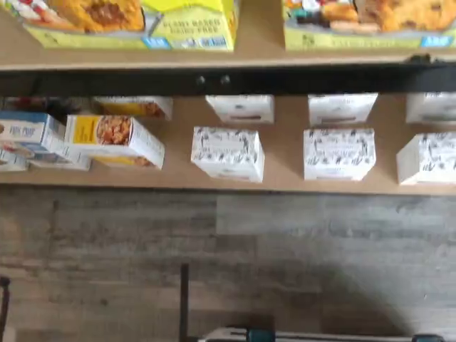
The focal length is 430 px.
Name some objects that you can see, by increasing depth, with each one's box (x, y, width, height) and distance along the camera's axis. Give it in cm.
1. yellow food box: [282, 0, 174, 51], 27.6 cm
2. yellow food box: [0, 0, 239, 51], 28.6 cm
3. white and yellow box: [396, 133, 60, 52], 73.4 cm
4. white and yellow box: [304, 129, 72, 51], 76.0 cm
5. white and yellow box: [191, 127, 74, 55], 79.0 cm
6. white and yellow box: [65, 115, 100, 54], 81.5 cm
7. white and yellow box: [406, 93, 50, 31], 83.0 cm
8. white and yellow box: [0, 111, 90, 60], 83.7 cm
9. white and yellow box: [309, 93, 69, 33], 85.7 cm
10. white and yellow box: [206, 95, 68, 28], 90.6 cm
11. white and yellow box: [94, 96, 79, 24], 94.8 cm
12. white and yellow box: [0, 149, 28, 23], 98.0 cm

